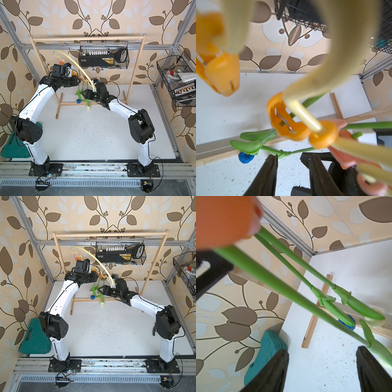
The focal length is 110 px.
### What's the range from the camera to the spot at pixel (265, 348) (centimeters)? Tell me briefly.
Around 54.9 centimetres.

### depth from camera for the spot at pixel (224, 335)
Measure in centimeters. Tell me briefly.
56.4 centimetres.

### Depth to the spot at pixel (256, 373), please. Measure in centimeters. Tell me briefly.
53.5 centimetres from the camera.

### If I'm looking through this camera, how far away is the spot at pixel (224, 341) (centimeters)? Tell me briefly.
56.9 centimetres.

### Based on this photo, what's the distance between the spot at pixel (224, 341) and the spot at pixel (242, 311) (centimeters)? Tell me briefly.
approx 13.7 centimetres

